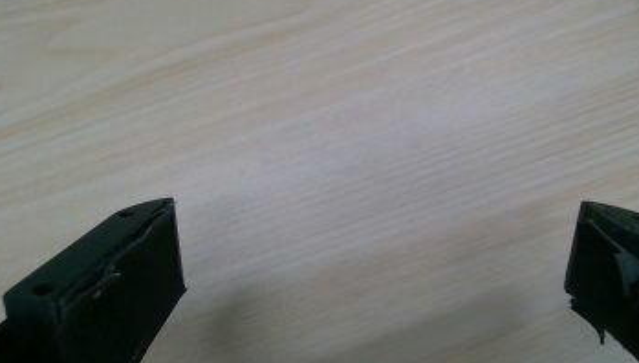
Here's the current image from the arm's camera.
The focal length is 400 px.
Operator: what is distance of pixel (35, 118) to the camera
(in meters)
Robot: Roughly 0.148 m.
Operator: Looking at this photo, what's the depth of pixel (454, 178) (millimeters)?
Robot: Roughly 124 mm.
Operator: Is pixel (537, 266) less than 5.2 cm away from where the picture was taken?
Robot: No.
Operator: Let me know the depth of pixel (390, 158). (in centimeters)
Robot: Roughly 12.8 cm.
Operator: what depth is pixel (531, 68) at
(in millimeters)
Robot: Roughly 133 mm.
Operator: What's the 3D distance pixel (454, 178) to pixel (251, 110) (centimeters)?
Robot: Roughly 7.2 cm.
